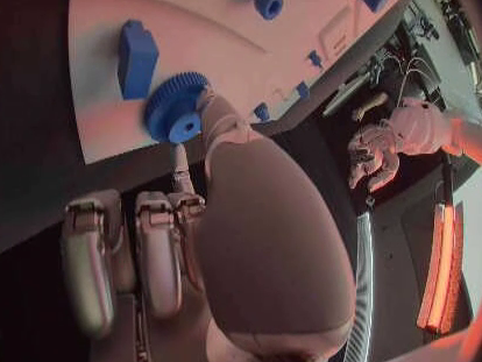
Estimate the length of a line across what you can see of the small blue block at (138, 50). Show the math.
True span ≈ 2.9 cm
Opposite edges: (138, 21), (138, 99)
Span in pixels = 99 - 21 = 78 px
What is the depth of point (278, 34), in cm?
10.9
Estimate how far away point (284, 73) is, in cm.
18.5
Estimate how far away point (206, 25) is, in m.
0.075
